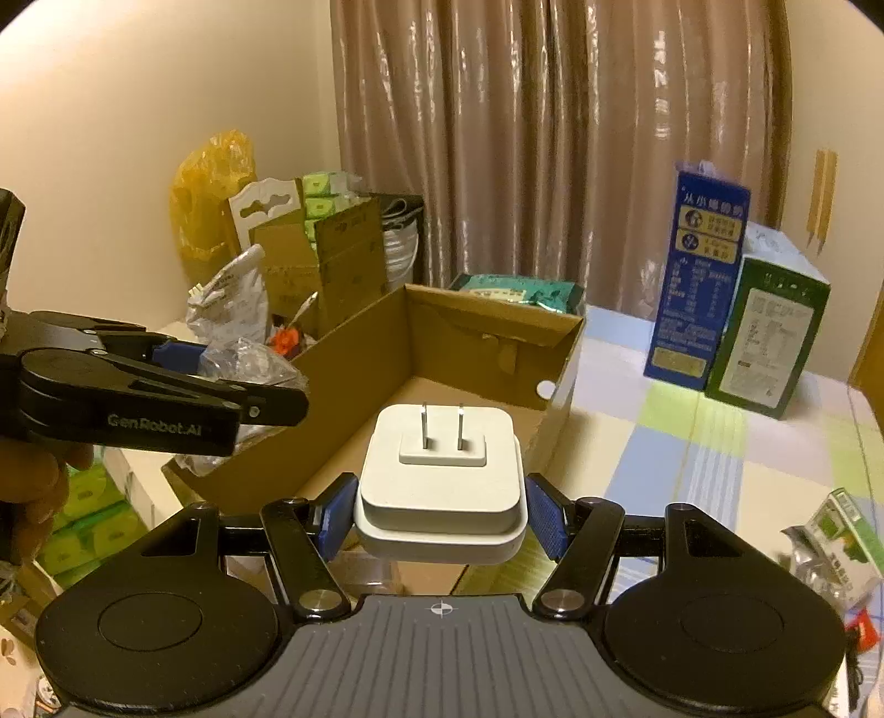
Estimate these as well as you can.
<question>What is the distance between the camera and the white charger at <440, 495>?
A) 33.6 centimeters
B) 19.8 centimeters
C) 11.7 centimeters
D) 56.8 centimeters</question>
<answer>C)</answer>
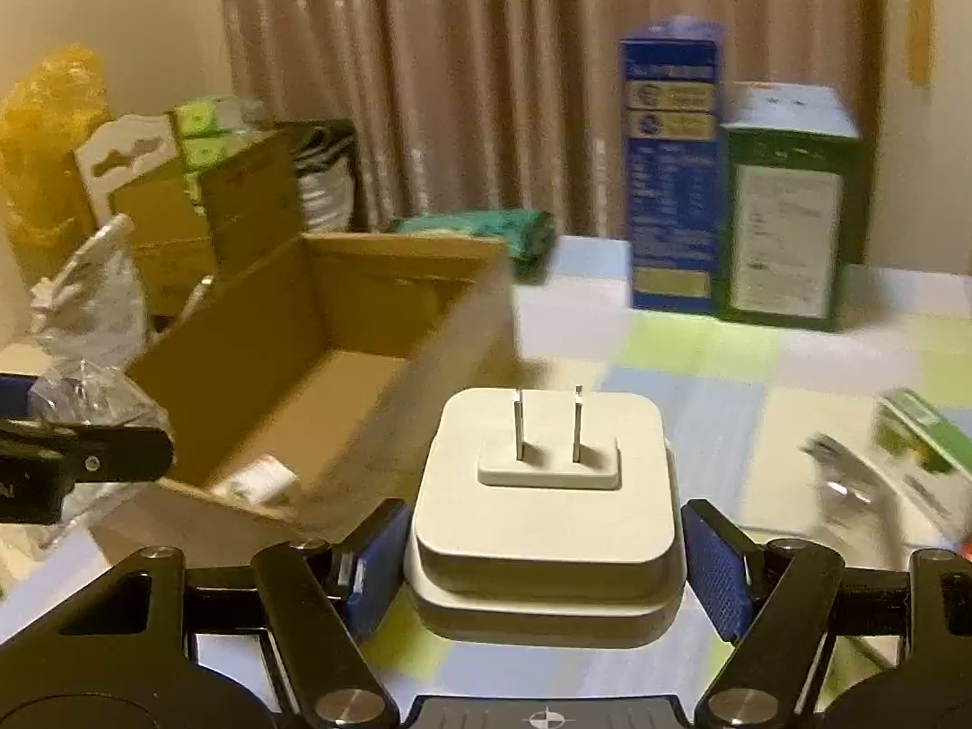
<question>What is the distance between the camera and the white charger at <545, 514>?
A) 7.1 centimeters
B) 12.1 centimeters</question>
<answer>B)</answer>
